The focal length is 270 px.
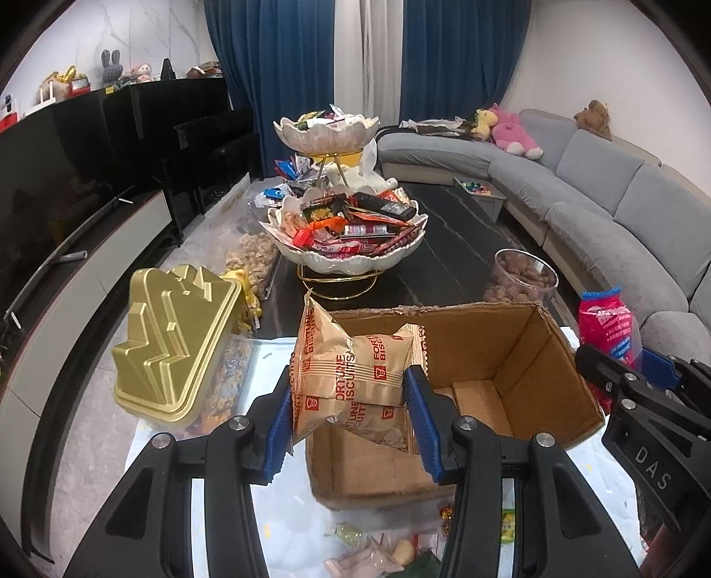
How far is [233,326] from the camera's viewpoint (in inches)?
12.19

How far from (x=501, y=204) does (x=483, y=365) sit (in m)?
1.50

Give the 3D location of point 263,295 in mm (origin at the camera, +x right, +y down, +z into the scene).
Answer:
(-159, -11, 471)

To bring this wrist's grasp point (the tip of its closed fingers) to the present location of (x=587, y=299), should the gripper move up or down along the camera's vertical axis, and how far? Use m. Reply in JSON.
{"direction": "up", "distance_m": 0.036}

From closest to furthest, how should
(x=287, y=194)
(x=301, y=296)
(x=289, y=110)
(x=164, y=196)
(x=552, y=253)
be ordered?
(x=301, y=296) → (x=287, y=194) → (x=552, y=253) → (x=164, y=196) → (x=289, y=110)

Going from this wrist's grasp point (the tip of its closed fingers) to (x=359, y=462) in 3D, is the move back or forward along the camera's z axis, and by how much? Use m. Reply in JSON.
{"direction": "forward", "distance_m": 0.128}

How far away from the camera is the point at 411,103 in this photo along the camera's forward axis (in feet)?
6.29

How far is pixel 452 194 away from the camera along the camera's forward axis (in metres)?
0.85

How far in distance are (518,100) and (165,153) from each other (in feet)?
9.77

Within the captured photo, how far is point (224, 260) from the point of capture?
416 mm

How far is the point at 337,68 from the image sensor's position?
1.65 m

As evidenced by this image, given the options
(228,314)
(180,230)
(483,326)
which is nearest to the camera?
(483,326)

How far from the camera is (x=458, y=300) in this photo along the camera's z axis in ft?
1.51

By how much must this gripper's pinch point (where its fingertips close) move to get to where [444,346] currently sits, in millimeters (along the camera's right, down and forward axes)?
(94, 10, 133)

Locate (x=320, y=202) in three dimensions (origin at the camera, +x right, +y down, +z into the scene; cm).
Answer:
(-6.1, -19.0, 49.9)

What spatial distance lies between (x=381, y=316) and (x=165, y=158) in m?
1.60

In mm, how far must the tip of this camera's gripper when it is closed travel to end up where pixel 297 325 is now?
304

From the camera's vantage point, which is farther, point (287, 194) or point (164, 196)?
point (164, 196)

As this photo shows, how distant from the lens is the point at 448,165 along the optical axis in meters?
1.54

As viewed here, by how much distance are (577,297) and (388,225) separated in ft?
3.80

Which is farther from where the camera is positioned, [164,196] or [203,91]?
[203,91]

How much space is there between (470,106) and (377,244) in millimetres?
2478

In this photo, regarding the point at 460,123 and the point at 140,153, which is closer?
the point at 140,153

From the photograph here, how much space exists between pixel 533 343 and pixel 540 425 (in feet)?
0.30

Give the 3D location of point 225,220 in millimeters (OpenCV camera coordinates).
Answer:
(-215, -139, 414)

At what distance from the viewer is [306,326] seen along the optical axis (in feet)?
0.35

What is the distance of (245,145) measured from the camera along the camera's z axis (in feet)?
5.84
